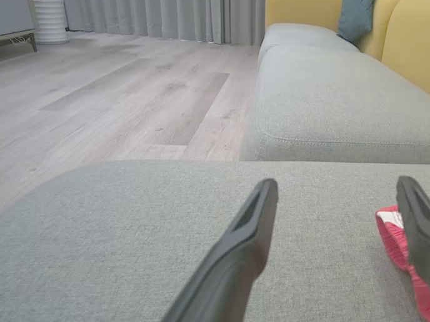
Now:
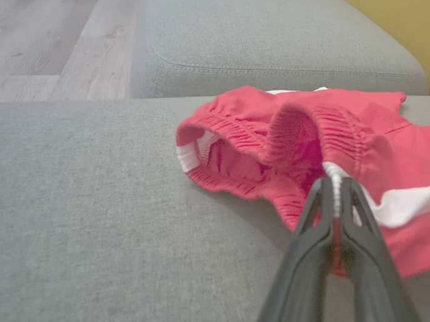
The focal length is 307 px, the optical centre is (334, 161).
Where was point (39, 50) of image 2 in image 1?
[175, 127]
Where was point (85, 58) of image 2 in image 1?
[206, 133]
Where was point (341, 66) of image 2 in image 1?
[406, 140]
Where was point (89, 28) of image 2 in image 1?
[212, 111]
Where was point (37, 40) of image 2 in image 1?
[175, 119]
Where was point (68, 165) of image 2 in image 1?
[203, 199]
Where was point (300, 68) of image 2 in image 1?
[370, 141]
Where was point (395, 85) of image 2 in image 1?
out of view
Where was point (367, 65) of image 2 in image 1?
out of view
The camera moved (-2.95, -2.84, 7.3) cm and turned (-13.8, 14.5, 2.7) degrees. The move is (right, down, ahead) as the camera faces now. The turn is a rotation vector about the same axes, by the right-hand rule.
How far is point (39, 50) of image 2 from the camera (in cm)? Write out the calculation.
Match in image 1: (175, 127)
Lens distortion: too large to triangulate
Depth by eye ≈ 98.4 cm
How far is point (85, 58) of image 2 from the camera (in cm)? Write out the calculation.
Match in image 1: (206, 133)
Lens distortion: too large to triangulate
Depth by eye ≈ 100.6 cm
